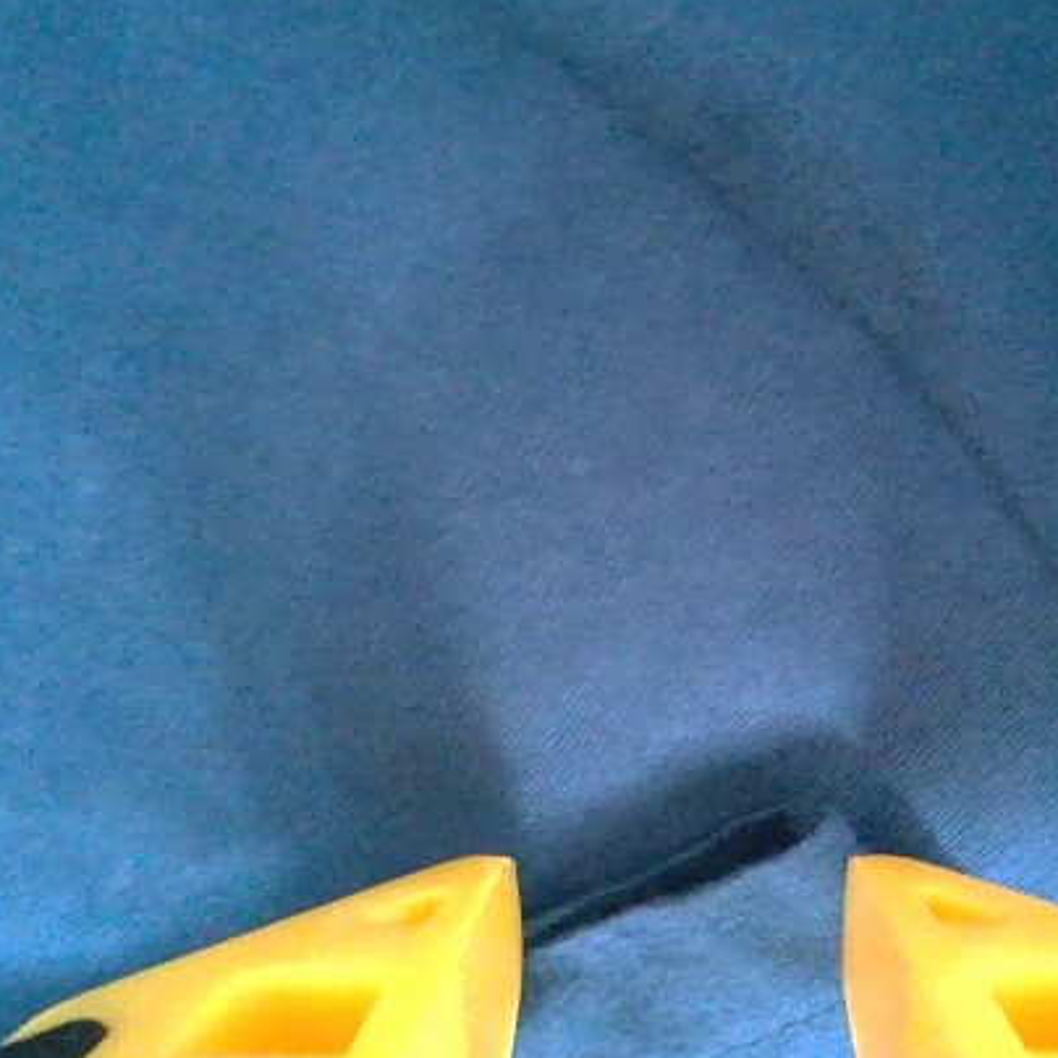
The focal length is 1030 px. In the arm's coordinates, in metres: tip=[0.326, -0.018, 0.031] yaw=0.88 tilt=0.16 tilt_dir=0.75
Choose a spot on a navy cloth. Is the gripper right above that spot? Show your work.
Navy cloth: pixel (569, 381)
Spot straight below the gripper: (673, 867)
Gap right in the picture ≈ -0.006 m
Gap up in the picture ≈ 0.047 m
Picture right, in the arm's axes = (cos(yaw), sin(yaw)) = (cos(0.88), sin(0.88)) = (0.637, 0.771)
Picture up, in the arm's axes = (-sin(yaw), cos(yaw)) = (-0.771, 0.637)
Move = gap right * picture right + gap up * picture up = -0.006 * (0.637, 0.771) + 0.047 * (-0.771, 0.637) = (-0.040, 0.025) m
Target = tip + move = (0.326, -0.018) + (-0.040, 0.025) = (0.286, 0.007) m
Distance to move = sqrt((-0.040)^2 + 0.025^2) = 0.047 m
Lined up (within 0.02 m)? 0.047 >= 0.02, so no
